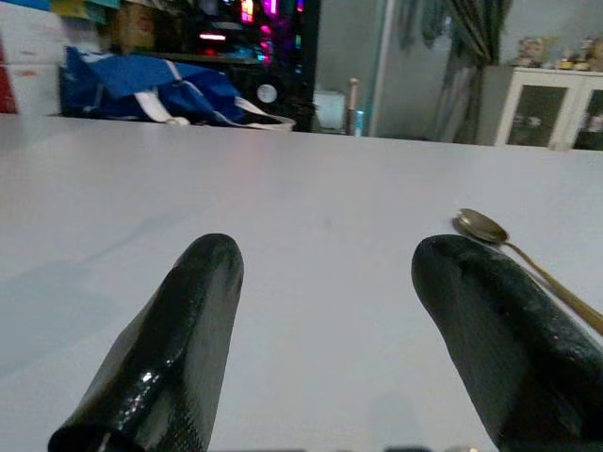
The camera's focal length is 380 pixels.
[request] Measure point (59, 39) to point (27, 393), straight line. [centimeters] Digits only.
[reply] 95.3
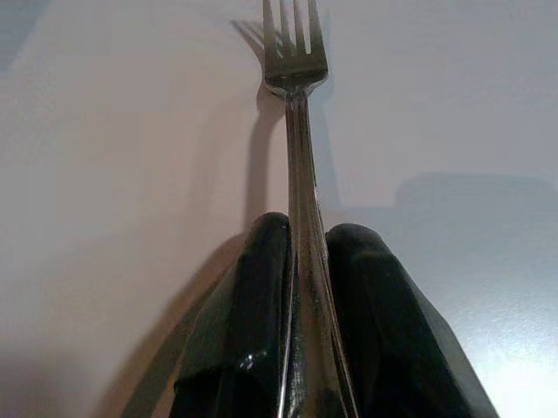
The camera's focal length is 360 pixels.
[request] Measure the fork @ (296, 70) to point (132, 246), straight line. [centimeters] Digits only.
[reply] 8.9
